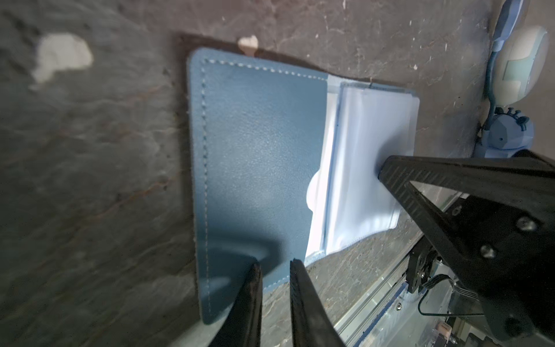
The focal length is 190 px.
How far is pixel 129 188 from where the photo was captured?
0.200ft

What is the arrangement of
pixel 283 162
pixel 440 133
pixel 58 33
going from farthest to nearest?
pixel 440 133 → pixel 283 162 → pixel 58 33

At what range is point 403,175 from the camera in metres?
0.120

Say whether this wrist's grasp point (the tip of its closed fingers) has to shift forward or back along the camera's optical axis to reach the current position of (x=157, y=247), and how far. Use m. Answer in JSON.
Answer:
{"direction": "back", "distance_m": 0.024}

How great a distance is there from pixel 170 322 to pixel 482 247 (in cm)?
15.9

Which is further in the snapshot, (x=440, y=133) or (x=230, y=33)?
(x=440, y=133)

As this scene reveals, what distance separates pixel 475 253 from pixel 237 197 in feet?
0.446

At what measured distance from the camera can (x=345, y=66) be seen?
10.5 cm

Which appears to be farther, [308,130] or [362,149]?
[362,149]

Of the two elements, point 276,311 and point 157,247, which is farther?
point 276,311

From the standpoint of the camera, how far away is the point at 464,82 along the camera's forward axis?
0.229 meters

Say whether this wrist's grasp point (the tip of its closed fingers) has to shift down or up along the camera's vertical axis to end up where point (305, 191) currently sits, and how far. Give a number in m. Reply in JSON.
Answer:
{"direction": "up", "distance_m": 0.038}

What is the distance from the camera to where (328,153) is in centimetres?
10.7

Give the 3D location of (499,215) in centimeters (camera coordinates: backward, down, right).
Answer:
(-10.5, 2.6, 12.1)

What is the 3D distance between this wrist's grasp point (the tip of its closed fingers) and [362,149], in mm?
86

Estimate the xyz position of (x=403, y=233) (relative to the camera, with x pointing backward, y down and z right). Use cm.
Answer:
(-22.1, 7.4, 14.3)

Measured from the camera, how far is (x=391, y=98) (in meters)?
0.132

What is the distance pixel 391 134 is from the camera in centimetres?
13.9

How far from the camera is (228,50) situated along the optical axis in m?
0.069

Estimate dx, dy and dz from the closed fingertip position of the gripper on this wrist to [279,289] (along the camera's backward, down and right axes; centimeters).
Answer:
(-2.1, 1.8, 0.2)

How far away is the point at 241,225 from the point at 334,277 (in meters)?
0.107

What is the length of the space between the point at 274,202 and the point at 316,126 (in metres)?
0.040

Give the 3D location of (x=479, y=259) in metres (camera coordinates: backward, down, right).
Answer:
(-0.106, 0.049, 0.111)

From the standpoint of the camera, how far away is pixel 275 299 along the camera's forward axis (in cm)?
11.5

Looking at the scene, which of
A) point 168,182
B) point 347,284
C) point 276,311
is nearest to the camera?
point 168,182

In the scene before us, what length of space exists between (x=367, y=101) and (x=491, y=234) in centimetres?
9.5
